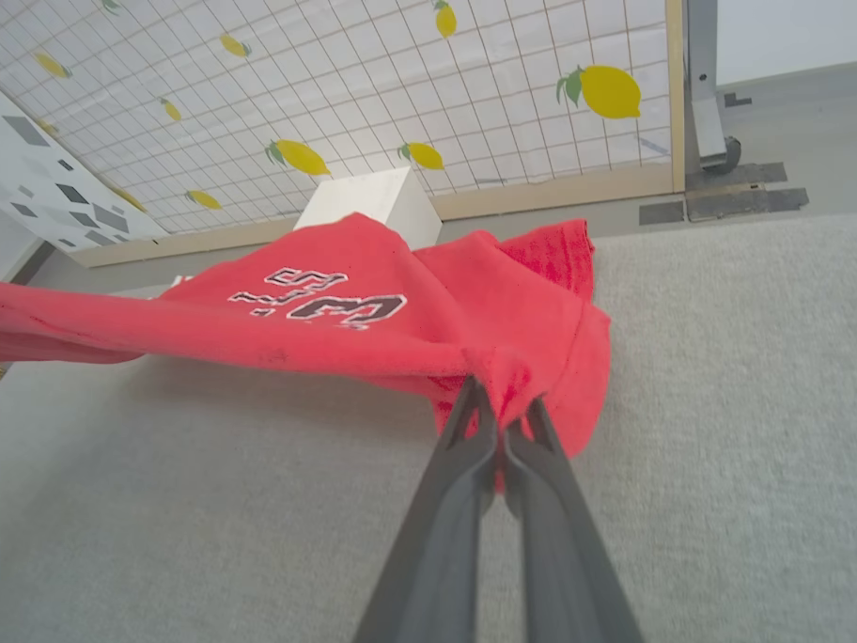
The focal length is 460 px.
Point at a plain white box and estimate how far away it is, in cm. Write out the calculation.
Position in the image: (383, 194)
Edges: (315, 191), (435, 212)
Span in the image = √((435 − 315)² + (212 − 191)²) = 122 px
Physical span ≈ 24.8 cm
Distance = focal length × physical span / span in the image = 460 × 24.8 / 122 = 93.5 cm
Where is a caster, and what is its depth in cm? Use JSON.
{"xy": [726, 165], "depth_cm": 77.9}
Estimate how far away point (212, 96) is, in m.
0.831
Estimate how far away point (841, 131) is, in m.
0.772
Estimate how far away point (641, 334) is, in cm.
25.9
